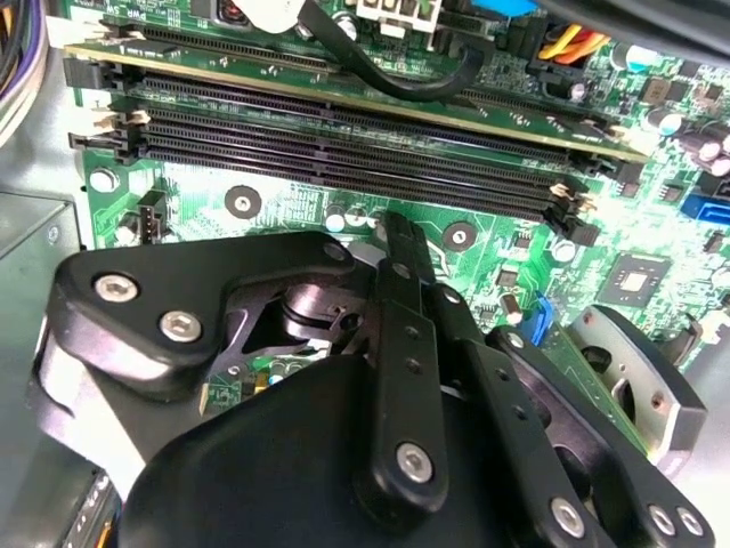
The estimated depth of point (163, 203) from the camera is 14.6 centimetres.
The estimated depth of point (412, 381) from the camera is 7.8 centimetres.
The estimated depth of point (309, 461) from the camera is 6.5 centimetres.
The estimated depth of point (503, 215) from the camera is 15.1 centimetres.
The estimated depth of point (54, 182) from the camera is 15.2 centimetres.
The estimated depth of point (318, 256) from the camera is 10.6 centimetres.
